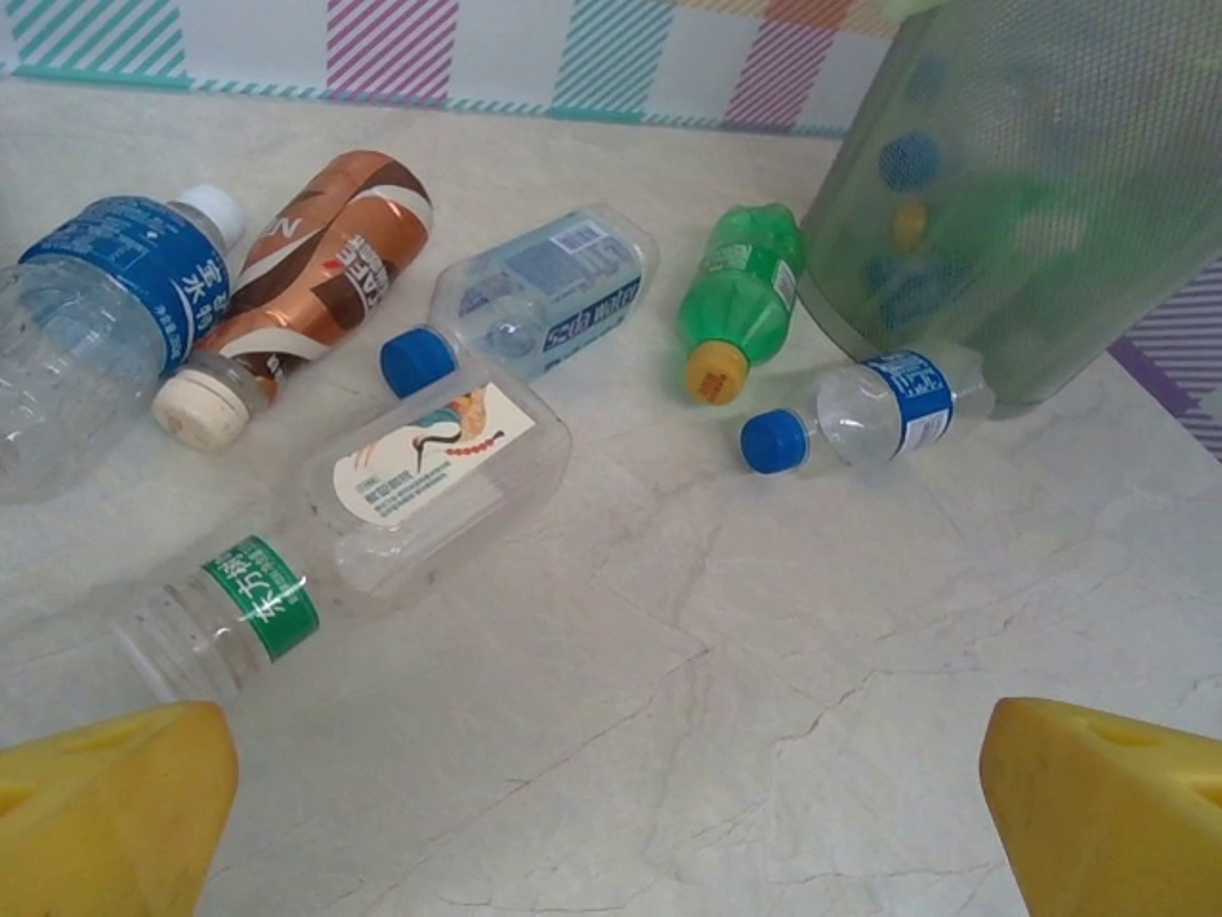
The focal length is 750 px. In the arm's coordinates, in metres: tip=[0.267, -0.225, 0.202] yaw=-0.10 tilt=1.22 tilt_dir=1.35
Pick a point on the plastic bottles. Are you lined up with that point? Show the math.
Plastic bottles: pixel (545, 306)
Going straight down, the gripper lands: below the picture
Offset right in the picture ≈ 0.012 m
Offset up in the picture ≈ 0.247 m
Picture right, in the arm's axes = (cos(yaw), sin(yaw)) = (cos(-0.10), sin(-0.10)) = (0.995, -0.100)
Picture up, in the arm's axes = (-sin(yaw), cos(yaw)) = (0.100, 0.995)
Move = offset right × picture right + offset up × picture up = 0.012 × (0.995, -0.100) + 0.247 × (0.100, 0.995) = (0.037, 0.245) m
New position = tip + move = (0.267, -0.225) + (0.037, 0.245) = (0.304, 0.020) m
Distance to move = √(0.037² + 0.245²) = 0.248 m
Lined up (within 0.02 m)? 0.248 ≥ 0.02, so no
